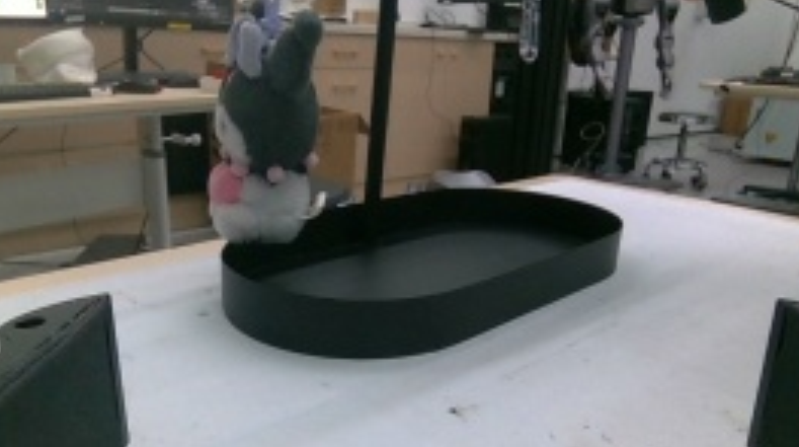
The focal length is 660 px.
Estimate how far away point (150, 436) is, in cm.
24.5
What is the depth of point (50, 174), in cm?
177.4
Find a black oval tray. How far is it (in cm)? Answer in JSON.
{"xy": [420, 266], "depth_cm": 43.6}
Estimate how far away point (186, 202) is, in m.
2.68
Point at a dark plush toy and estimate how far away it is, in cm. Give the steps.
Location: (265, 114)
Edges: (217, 123), (314, 130)
Apparent span = √((314 - 217)² + (130 - 123)²) = 97 px
True span ≈ 5.1 cm
Distance from the camera = focal length · true span / apparent span = 660 · 5.1 / 97 = 34.7 cm
